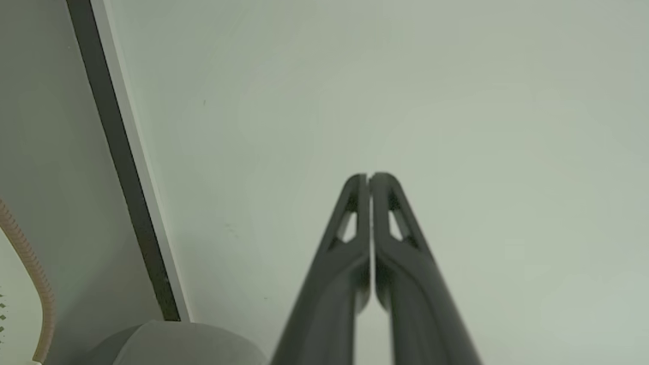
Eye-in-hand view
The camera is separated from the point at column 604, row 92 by 65 centimetres.
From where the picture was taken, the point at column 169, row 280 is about 98 centimetres away.
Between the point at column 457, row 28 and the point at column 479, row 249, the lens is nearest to the point at column 457, row 28.
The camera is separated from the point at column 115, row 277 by 87 centimetres.
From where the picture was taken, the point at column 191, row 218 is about 90 centimetres away.
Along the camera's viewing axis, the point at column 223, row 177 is 83 centimetres out.
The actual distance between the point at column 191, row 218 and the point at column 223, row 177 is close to 13 centimetres.
